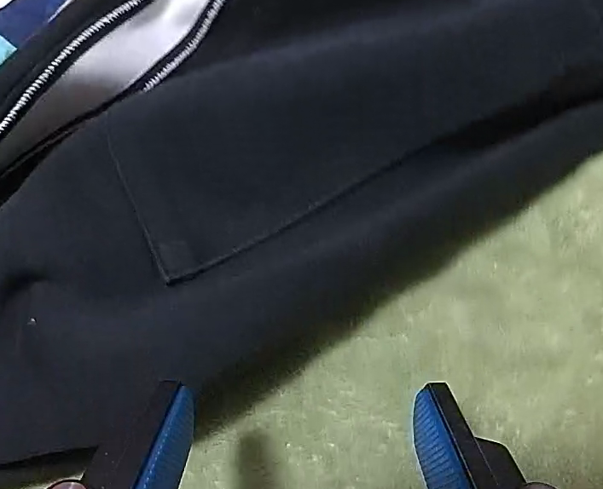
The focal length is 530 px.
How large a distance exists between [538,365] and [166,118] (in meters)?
0.131

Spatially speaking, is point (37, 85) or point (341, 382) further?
point (37, 85)

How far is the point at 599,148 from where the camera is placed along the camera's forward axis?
5.98 inches

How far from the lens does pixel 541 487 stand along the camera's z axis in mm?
75

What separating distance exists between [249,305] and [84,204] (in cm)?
6.7

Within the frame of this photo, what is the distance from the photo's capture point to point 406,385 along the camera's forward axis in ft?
0.447

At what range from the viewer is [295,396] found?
147mm

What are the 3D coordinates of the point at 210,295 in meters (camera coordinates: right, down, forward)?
(-0.027, 0.015, 0.152)

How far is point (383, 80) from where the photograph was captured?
150 millimetres

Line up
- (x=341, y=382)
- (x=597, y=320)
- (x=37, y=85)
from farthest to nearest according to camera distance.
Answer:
(x=37, y=85) → (x=341, y=382) → (x=597, y=320)

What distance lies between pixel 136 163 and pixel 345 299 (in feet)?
0.257

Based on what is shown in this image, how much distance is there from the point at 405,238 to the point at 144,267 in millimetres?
81

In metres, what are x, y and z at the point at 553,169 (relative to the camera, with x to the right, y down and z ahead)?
(0.081, -0.024, 0.154)

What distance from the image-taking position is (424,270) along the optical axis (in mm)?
154

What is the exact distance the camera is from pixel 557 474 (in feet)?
0.351

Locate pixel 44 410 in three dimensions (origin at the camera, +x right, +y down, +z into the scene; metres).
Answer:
(-0.089, 0.056, 0.160)

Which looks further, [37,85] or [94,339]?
[37,85]

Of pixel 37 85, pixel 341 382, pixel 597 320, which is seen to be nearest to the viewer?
pixel 597 320

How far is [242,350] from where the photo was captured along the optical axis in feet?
0.486

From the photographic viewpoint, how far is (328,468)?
131 millimetres

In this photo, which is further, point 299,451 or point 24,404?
point 24,404

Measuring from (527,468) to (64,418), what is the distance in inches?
5.60

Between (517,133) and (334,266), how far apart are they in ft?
0.235
